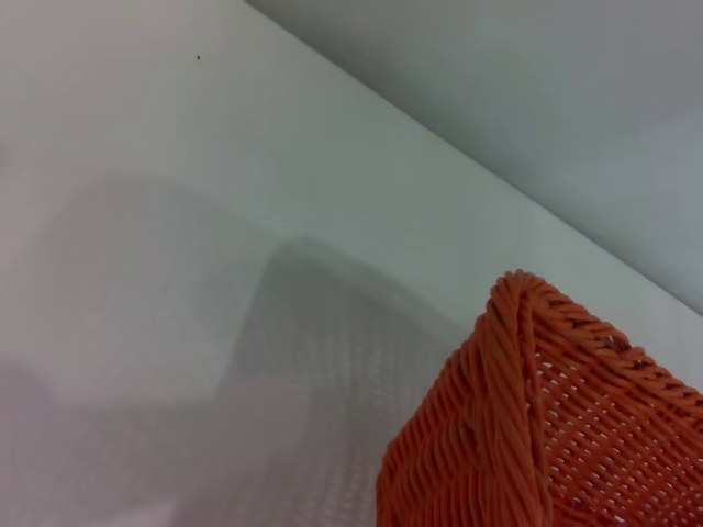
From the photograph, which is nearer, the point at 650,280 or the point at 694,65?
the point at 694,65

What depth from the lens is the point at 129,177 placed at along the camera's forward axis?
0.935 ft

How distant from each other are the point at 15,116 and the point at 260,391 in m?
0.148

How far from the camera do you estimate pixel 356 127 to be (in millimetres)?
384

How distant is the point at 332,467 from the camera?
11.63 inches

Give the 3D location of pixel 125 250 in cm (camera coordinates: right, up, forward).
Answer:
(-8.8, 0.6, 27.1)

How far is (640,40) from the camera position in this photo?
13.93 inches

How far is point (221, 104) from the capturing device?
330 mm

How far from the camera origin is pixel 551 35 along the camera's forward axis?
36.4 cm

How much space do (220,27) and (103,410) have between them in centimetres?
20.6

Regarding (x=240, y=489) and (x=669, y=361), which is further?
(x=669, y=361)

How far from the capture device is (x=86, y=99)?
0.289 metres

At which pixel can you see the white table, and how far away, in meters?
(166, 220), 0.288 meters

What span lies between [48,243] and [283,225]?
4.31 inches

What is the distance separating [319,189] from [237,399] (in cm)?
12.2

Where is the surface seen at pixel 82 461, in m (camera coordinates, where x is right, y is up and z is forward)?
(-0.090, -0.067, 0.233)

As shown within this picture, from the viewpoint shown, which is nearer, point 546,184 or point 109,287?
point 109,287

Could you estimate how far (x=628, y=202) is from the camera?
48.3cm
